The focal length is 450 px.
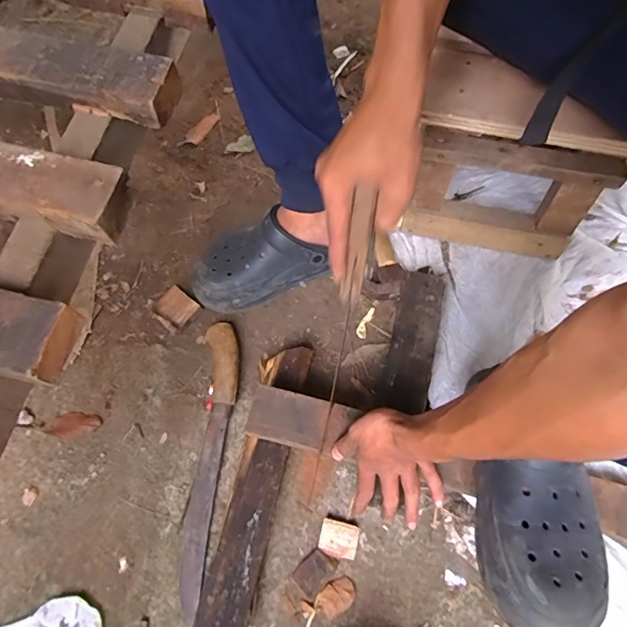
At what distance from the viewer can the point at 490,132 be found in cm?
46.2

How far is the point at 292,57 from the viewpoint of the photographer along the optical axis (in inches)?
18.83

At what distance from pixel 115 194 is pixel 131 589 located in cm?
46.8

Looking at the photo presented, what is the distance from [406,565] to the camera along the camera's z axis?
1.842 feet

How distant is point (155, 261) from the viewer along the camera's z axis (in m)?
0.719

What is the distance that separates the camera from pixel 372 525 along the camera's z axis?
576 mm

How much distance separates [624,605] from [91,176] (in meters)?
0.689

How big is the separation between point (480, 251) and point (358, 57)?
500mm

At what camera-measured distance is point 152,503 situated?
1.941ft

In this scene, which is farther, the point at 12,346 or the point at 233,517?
the point at 233,517

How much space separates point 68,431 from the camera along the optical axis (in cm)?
62.3

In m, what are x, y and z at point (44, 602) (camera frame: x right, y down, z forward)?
(-0.314, 0.336, 0.554)

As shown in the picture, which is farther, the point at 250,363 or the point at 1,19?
the point at 1,19

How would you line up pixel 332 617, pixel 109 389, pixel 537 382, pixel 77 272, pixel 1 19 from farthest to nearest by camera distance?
pixel 1 19, pixel 109 389, pixel 332 617, pixel 77 272, pixel 537 382

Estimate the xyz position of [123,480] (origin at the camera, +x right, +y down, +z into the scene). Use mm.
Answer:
(-244, 214, 602)

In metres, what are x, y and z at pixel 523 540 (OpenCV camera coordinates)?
(0.189, 0.203, 0.406)

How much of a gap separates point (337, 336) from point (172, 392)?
245 millimetres

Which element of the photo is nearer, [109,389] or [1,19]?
[109,389]

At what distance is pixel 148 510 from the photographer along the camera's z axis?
58.9 cm

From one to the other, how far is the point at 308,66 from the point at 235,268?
272 millimetres

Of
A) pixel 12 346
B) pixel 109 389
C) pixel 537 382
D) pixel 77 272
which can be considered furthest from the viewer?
pixel 109 389

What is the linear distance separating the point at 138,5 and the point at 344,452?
53.5 centimetres

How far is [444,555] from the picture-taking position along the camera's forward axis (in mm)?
563
